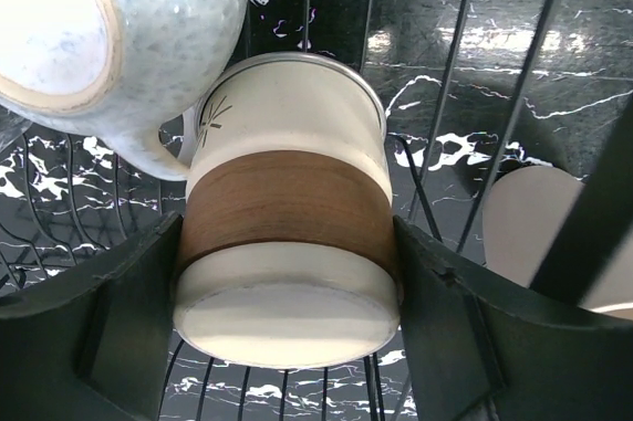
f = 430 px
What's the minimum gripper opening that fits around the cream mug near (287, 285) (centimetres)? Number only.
6.1
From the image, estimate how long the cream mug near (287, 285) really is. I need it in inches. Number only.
4.1
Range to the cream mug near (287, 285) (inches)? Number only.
4.0
